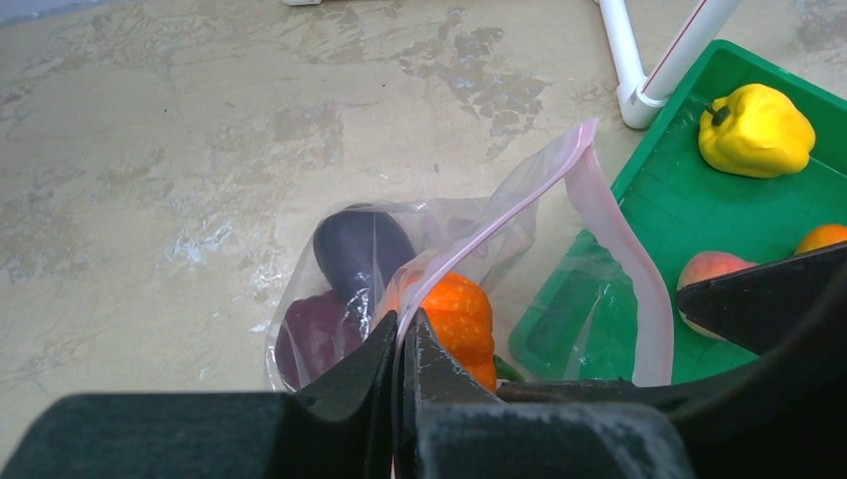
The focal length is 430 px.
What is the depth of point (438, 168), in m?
0.44
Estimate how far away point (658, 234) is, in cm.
41.0
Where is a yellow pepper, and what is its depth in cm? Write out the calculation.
Location: (757, 132)
Opposite edges: (750, 176), (765, 86)
Size in pixels = sqrt((765 - 750)^2 + (176 - 86)^2) = 91 px
Real size: about 8.2 cm
Depth = focal length * real size / size in pixels = 430 * 8.2 / 91 = 38.7 cm
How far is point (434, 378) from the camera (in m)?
0.09
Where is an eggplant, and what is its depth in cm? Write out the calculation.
Location: (363, 248)
Opposite edges: (331, 287), (386, 214)
Size in pixels = sqrt((386 - 331)^2 + (287 - 214)^2) = 91 px
Real size: about 7.3 cm
Depth = focal length * real size / size in pixels = 430 * 7.3 / 91 = 34.5 cm
